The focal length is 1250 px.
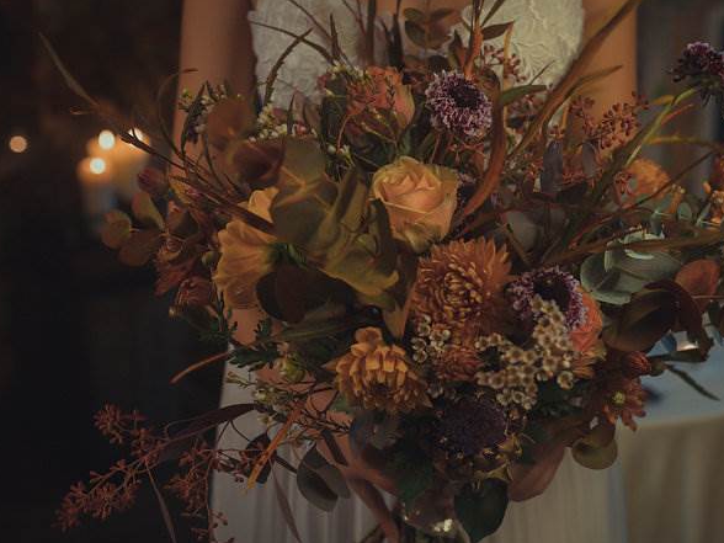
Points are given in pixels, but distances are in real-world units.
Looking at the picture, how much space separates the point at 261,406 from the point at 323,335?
0.40 ft

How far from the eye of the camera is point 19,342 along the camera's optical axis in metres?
4.52

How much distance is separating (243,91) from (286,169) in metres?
0.73

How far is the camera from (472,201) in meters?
0.95

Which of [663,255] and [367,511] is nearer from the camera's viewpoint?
[663,255]

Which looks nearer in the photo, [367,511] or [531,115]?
[531,115]

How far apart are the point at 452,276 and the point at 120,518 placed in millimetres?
2879

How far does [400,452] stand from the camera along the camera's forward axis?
1.07 m

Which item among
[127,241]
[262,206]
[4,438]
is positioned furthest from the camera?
[4,438]

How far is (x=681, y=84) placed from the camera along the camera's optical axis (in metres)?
1.11

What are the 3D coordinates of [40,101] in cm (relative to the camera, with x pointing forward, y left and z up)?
(466, 119, 63)

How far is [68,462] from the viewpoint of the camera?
397cm

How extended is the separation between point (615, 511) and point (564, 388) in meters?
0.62

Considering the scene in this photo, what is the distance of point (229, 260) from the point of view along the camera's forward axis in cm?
96

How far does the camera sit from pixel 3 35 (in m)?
4.39

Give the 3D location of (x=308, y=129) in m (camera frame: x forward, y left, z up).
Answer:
(1.06, 0.05, 0.12)

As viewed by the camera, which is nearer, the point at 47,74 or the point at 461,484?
the point at 461,484

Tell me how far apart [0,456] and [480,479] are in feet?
10.4

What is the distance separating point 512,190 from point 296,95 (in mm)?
225

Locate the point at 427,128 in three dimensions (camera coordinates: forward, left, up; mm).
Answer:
(1048, -55, 120)

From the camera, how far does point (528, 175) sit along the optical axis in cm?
103

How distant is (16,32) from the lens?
4461mm

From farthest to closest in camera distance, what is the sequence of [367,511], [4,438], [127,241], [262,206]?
[4,438] > [367,511] > [127,241] > [262,206]
